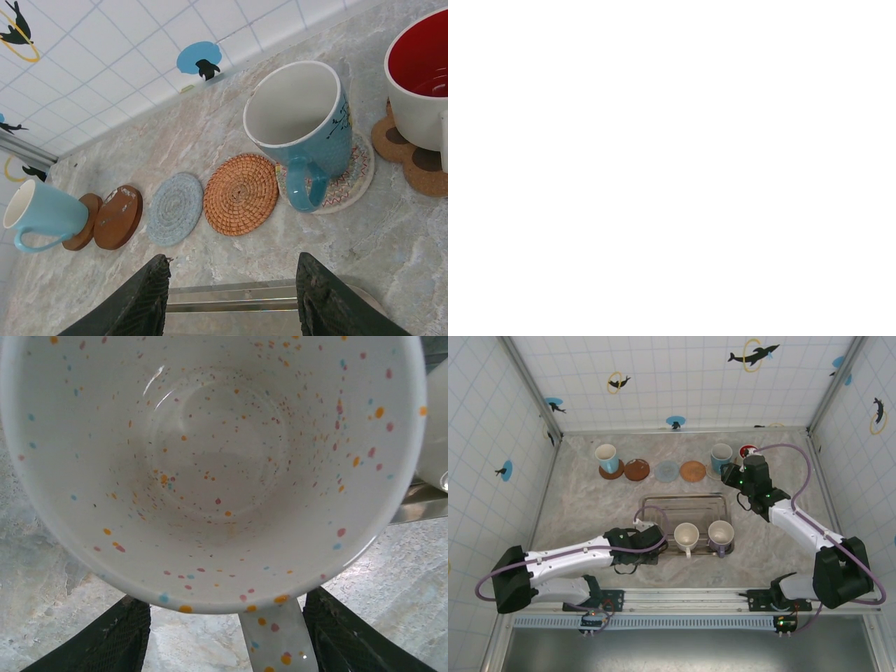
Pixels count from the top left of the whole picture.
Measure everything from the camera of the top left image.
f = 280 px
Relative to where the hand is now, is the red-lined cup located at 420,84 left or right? right
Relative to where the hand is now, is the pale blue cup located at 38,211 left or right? left
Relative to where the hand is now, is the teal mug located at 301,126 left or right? right
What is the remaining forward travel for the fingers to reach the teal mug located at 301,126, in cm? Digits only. 19.8
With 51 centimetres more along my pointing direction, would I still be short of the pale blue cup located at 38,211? No
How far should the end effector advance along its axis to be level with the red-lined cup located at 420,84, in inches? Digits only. 7.8
